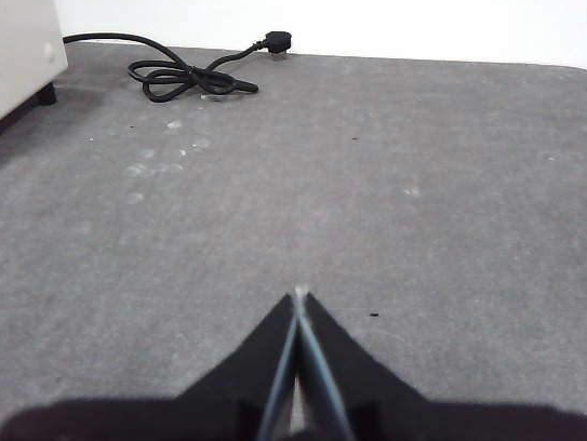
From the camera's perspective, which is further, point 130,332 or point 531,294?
point 531,294

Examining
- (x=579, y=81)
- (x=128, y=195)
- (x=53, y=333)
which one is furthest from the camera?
(x=579, y=81)

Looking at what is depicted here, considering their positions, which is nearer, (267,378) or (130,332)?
(267,378)

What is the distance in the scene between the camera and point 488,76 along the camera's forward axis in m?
0.66

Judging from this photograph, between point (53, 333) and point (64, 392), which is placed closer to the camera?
point (64, 392)

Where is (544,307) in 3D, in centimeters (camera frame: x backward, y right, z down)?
(-29.8, 15.3, 5.3)

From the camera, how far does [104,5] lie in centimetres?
68.8

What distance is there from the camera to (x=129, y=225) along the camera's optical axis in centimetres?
35.0

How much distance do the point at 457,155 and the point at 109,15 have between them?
0.53 m

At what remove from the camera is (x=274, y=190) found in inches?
15.63

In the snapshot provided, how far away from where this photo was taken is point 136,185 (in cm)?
39.5

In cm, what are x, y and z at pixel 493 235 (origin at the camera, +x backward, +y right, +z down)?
(-35.7, 14.7, 1.1)

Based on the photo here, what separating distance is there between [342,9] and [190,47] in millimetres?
225

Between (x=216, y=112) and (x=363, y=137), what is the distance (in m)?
0.16

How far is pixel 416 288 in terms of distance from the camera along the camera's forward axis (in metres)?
0.31

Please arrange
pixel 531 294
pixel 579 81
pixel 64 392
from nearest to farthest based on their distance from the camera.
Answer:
pixel 64 392 < pixel 531 294 < pixel 579 81

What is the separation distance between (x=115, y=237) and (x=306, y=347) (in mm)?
265

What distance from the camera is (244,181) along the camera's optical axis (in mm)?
409

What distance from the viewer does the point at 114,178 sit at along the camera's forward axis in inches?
15.81

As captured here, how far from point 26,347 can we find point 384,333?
192 mm

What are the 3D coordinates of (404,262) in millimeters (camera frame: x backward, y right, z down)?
(-328, 75, 28)

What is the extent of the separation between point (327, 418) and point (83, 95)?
0.54m

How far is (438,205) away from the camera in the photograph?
1.269 feet
